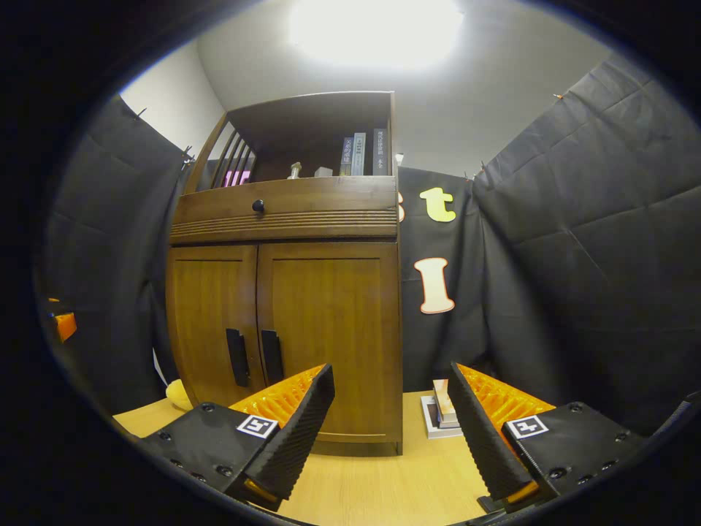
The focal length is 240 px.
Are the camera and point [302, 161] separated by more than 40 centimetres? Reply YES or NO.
YES

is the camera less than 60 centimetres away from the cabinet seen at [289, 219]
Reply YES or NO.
YES

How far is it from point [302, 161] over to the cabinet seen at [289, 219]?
approximately 52.1 centimetres

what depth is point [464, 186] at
approximately 133.9 centimetres

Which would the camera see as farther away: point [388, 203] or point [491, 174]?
point [491, 174]

